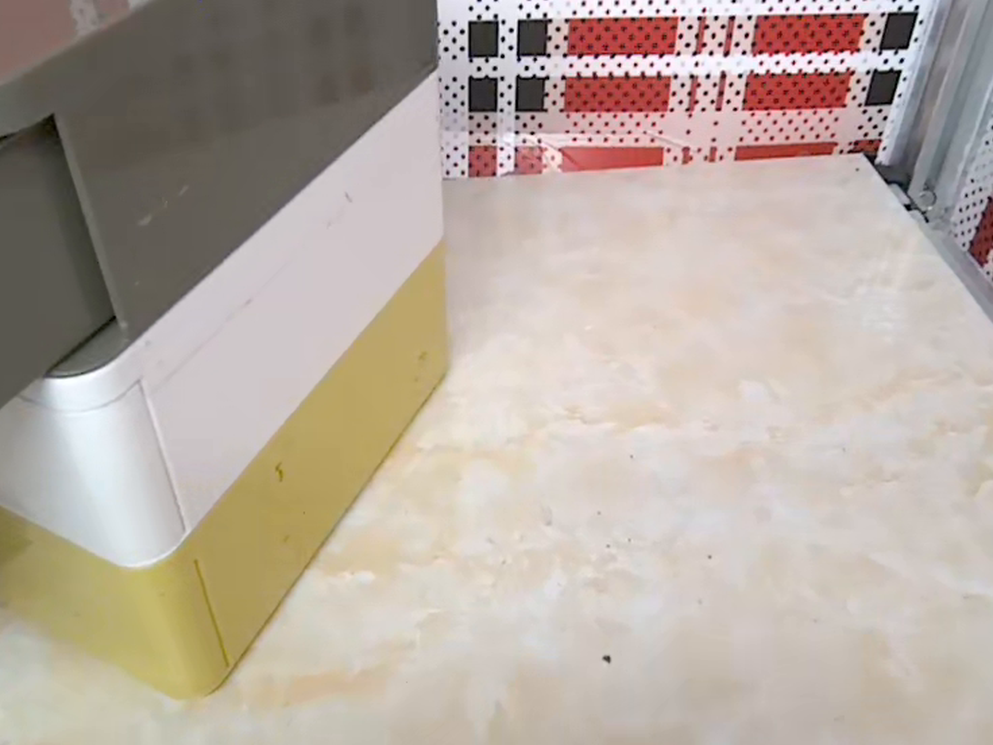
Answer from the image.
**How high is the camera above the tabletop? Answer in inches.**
It's 11.9 in up.

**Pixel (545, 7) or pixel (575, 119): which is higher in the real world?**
It's pixel (545, 7).

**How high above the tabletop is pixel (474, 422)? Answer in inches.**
Its height is 0.0 in.

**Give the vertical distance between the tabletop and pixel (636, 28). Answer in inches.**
Its height is 3.5 in.

